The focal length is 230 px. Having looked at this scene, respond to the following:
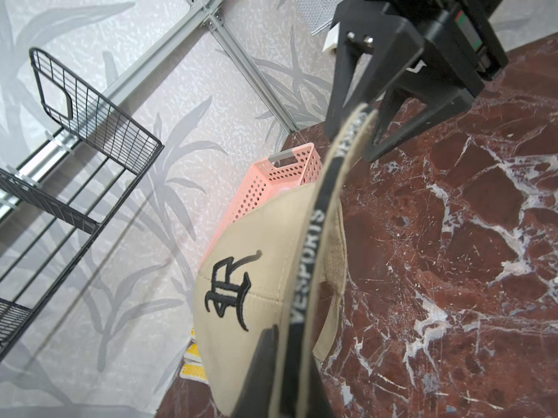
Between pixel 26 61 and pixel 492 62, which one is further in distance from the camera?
pixel 26 61

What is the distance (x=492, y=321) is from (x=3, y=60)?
758 millimetres

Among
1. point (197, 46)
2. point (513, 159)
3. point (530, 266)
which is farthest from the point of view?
point (197, 46)

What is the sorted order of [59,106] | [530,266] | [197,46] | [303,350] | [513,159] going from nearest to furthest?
[303,350]
[530,266]
[513,159]
[59,106]
[197,46]

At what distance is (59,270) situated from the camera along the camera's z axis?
1.343ft

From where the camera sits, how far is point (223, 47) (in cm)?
67.2

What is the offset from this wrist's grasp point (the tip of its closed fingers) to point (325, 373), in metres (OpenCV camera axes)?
(0.059, 0.154, 0.215)

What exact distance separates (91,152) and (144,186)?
0.106 metres

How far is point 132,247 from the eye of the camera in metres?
0.494

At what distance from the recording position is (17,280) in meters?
0.375

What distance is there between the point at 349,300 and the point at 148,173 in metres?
0.474

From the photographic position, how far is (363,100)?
154 millimetres

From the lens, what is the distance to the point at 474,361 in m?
0.229

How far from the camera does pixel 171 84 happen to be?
57.0cm

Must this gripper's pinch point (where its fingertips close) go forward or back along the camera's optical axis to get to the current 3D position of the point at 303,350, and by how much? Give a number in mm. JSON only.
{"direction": "back", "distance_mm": 25}

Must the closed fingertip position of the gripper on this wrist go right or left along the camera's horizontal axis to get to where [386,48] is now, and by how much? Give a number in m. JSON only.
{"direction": "right", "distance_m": 0.060}

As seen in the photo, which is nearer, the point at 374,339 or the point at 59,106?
the point at 374,339

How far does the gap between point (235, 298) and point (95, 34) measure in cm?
60.9

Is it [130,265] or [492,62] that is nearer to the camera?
[492,62]

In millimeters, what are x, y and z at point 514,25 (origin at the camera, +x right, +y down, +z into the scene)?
(439, -321, 428)

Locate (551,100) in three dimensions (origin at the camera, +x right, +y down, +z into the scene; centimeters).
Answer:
(37.4, -14.0, 31.5)

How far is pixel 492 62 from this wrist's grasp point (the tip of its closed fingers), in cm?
21.2

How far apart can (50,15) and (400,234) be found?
2.292 feet

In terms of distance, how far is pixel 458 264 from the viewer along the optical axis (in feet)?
0.926

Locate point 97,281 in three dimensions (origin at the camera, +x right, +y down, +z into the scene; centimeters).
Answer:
(-34.2, 12.8, 44.9)

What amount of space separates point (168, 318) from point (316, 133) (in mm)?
573

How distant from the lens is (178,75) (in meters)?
0.583
